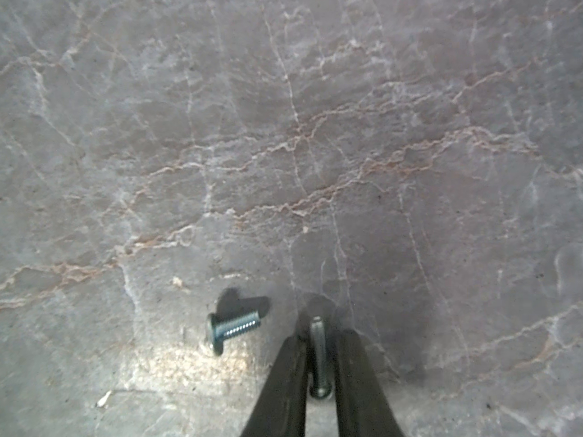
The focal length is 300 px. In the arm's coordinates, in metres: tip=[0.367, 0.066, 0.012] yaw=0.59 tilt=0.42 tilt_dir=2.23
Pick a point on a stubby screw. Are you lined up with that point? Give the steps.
Stubby screw: pixel (221, 331)
Going straight down, the gripper lands at: (324, 350)
Gap right in the picture ~ -0.033 m
Gap up in the picture ~ 0.006 m
Picture right, in the arm's axes = (cos(yaw), sin(yaw)) = (cos(0.59), sin(0.59)) = (0.831, 0.556)
Picture up, in the arm's axes = (-sin(yaw), cos(yaw)) = (-0.556, 0.831)
Move = gap right * picture right + gap up * picture up = -0.033 * (0.831, 0.556) + 0.006 * (-0.556, 0.831) = (-0.031, -0.013) m
Target = tip + move = (0.367, 0.066) + (-0.031, -0.013) = (0.336, 0.053) m
Length of the move = sqrt((-0.031)**2 + (-0.013)**2) = 0.034 m
Lined up (within 0.02 m)? 0.034 >= 0.02, so no
